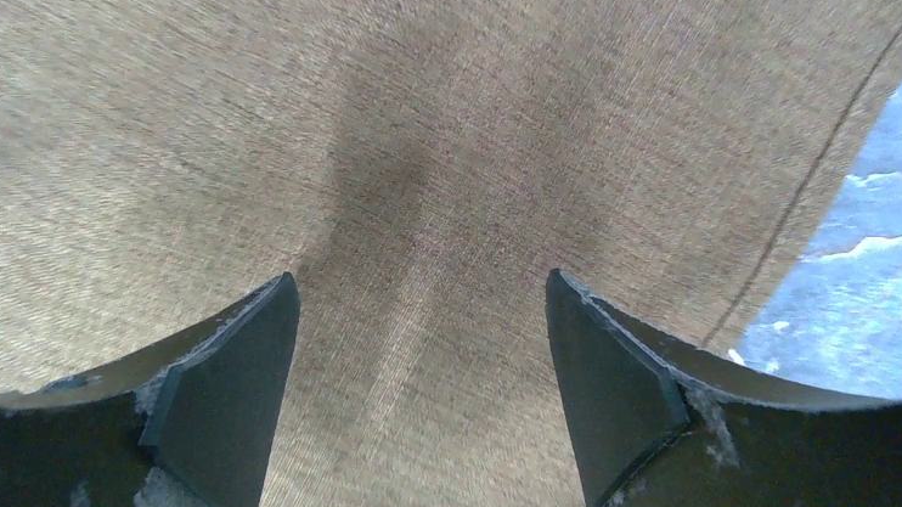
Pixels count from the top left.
how far in front of the tool tip is the cloth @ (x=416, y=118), along the approach 0.042 meters
